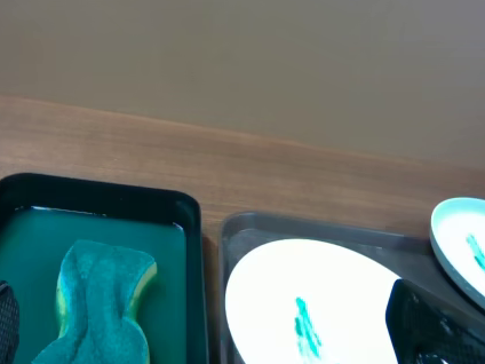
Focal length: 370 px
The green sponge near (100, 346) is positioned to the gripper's left.
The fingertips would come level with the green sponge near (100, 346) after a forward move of 3 inches.
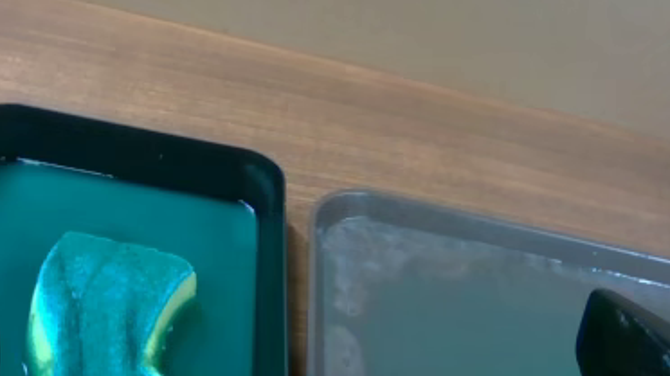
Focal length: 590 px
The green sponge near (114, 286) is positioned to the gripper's left.
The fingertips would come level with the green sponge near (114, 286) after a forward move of 5 inches.
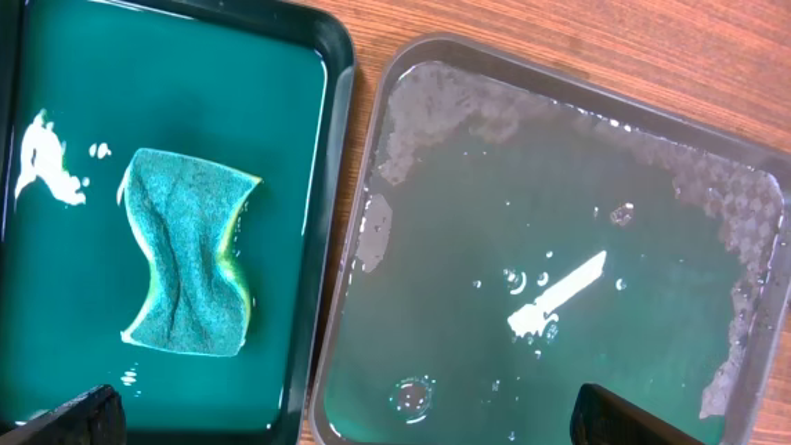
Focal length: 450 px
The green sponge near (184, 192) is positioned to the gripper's left.
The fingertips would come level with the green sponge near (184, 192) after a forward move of 6 inches.
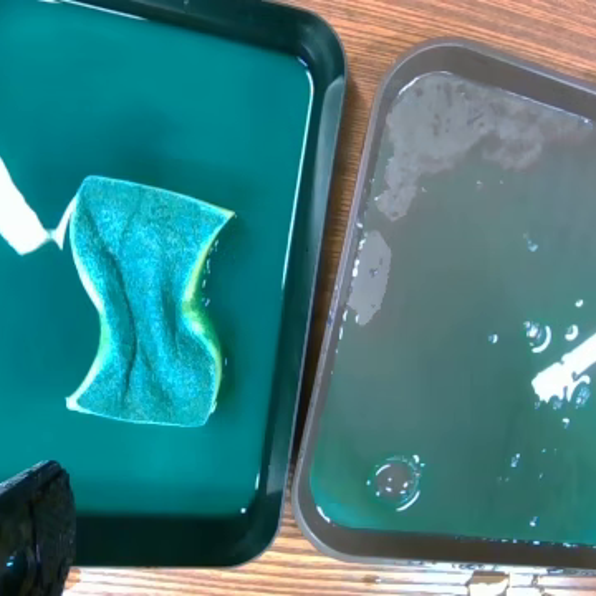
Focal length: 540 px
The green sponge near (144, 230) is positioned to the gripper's left.
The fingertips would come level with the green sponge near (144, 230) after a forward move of 6 inches.
